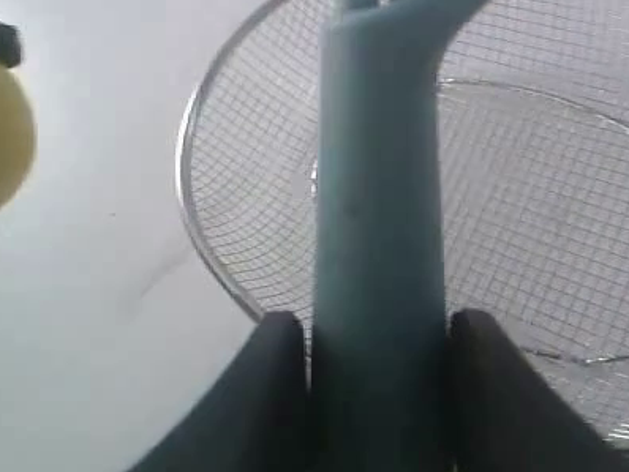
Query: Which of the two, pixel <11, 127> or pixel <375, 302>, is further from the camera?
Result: Pixel <11, 127> is more distant.
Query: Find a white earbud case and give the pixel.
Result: No white earbud case in view, so I can't say.
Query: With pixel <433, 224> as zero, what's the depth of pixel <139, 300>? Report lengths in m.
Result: 0.334 m farther.
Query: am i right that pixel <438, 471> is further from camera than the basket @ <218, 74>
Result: No.
